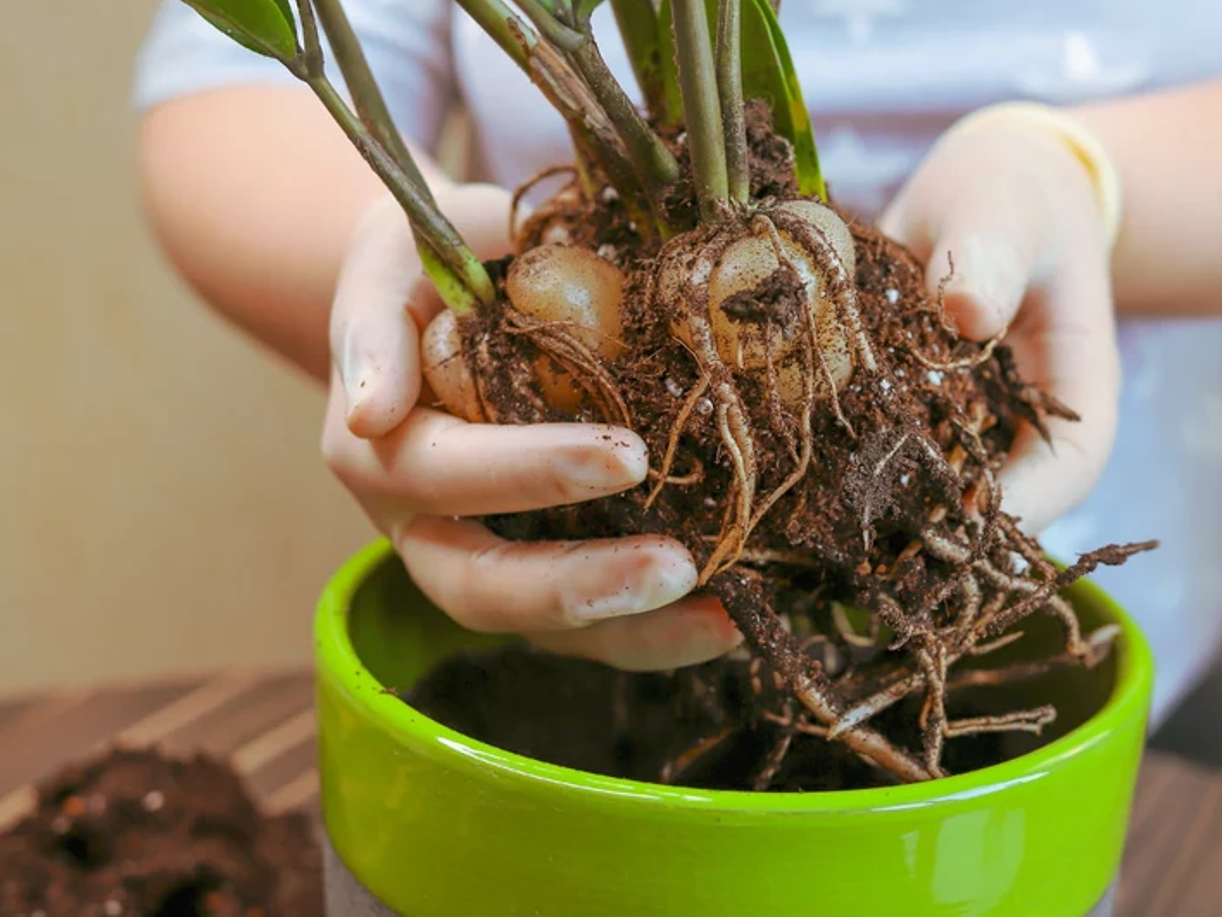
1. How long is the pot rim at (710, 798) in actual size in inches? Round it.
8 in
2. Camera distance of the green ceramic pot at (698, 840) in inches? Round it.
16 in
